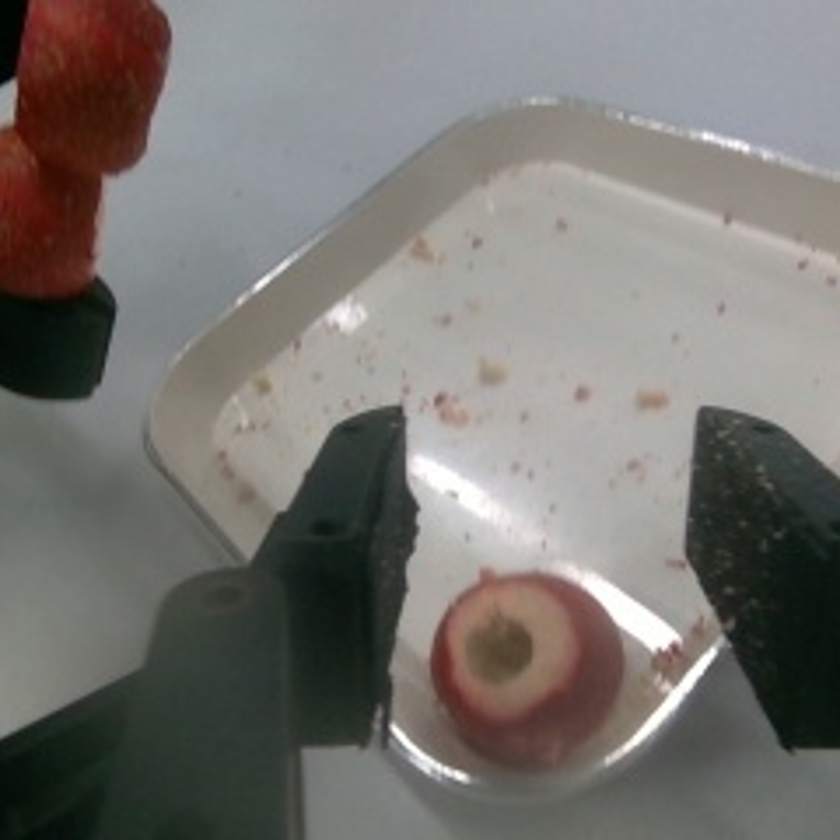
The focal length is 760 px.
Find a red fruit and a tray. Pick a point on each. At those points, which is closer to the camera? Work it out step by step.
Red fruit: pixel (526, 645), depth: about 12.1 cm
Tray: pixel (600, 271), depth: about 19.4 cm
Compare the depths: 12.1 < 19.4
Answer: red fruit
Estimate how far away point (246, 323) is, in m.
0.205
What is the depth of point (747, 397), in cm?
16.0
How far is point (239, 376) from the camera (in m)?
0.208
